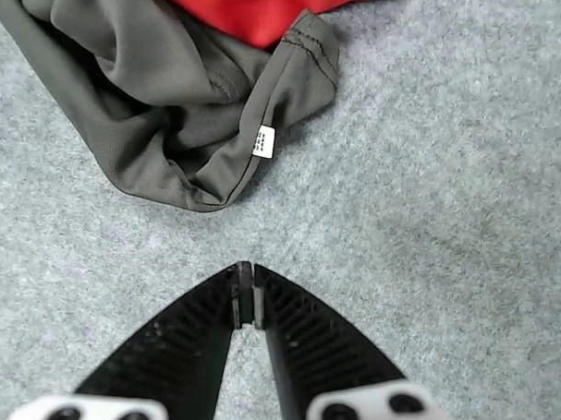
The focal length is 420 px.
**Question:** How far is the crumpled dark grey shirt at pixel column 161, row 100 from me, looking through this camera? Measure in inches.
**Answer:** 7.5

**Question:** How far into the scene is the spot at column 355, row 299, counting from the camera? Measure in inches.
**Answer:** 9.4

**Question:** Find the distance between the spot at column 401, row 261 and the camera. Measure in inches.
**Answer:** 9.3

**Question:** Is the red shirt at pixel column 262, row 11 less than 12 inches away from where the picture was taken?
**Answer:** Yes.

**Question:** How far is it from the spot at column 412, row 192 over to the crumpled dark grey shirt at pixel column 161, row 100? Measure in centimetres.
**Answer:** 14.0

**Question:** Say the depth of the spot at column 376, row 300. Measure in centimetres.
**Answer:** 23.8

